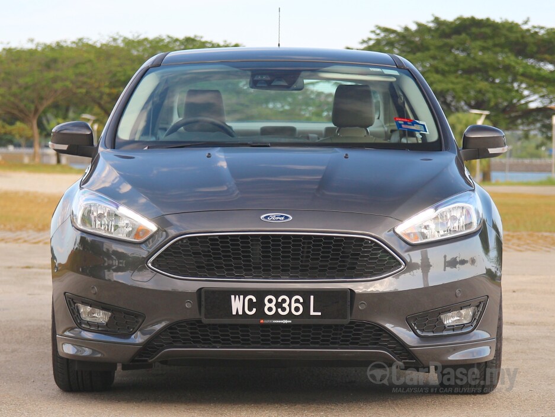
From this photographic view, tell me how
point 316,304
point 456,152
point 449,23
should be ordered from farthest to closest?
point 449,23
point 456,152
point 316,304

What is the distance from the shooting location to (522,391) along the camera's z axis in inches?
165

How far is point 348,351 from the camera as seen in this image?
11.7 ft

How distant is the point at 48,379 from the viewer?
171 inches

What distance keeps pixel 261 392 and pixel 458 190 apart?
1221 mm

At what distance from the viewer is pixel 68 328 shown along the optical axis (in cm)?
379

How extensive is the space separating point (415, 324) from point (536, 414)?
63 centimetres

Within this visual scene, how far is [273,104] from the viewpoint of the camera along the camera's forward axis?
233 inches

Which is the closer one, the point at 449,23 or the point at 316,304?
the point at 316,304

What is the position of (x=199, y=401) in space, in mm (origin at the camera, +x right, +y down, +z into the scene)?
(-324, 804, 3925)

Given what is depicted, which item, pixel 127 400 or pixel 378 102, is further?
pixel 378 102

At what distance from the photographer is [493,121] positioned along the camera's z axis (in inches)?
2183

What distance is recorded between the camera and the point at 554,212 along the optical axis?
21487 mm

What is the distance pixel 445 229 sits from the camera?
3.71m

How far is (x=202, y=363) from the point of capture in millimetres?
3638

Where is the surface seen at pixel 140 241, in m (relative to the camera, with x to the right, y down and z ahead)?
(-0.53, 0.13, 3.62)

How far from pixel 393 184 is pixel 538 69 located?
5341 cm

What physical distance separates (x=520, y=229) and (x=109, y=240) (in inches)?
503

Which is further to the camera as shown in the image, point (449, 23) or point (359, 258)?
point (449, 23)

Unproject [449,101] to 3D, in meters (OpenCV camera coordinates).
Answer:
(10.45, -6.50, 57.06)

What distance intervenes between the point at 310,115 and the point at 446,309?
101 inches

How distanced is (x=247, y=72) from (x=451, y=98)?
2094 inches

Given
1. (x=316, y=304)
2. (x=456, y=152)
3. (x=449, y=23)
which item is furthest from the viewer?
(x=449, y=23)
